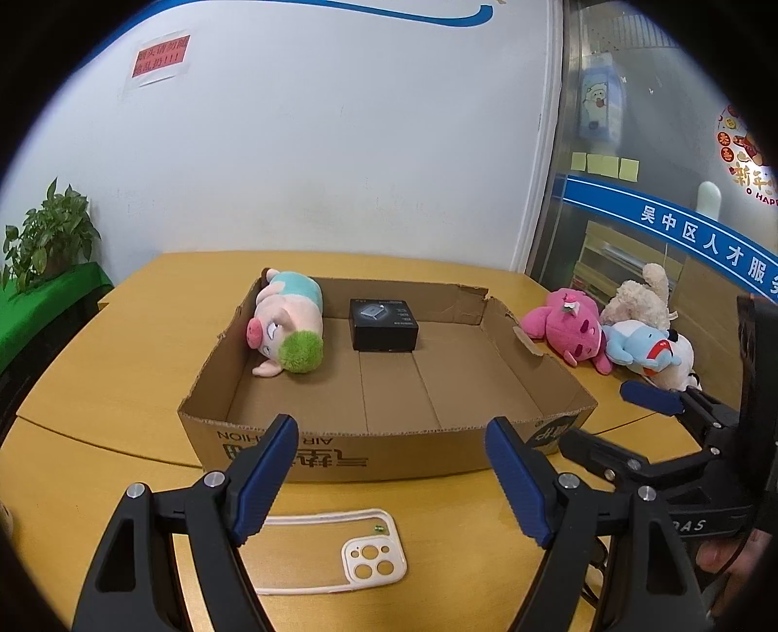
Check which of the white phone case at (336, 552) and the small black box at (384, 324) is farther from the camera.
The small black box.
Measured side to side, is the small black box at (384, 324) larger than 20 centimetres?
No.
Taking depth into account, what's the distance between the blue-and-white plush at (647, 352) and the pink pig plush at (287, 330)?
About 64.0 centimetres.
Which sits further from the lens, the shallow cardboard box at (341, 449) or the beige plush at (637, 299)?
The beige plush.
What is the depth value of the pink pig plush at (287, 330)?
About 35.0 centimetres.
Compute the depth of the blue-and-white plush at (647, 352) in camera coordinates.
About 42.9 centimetres.
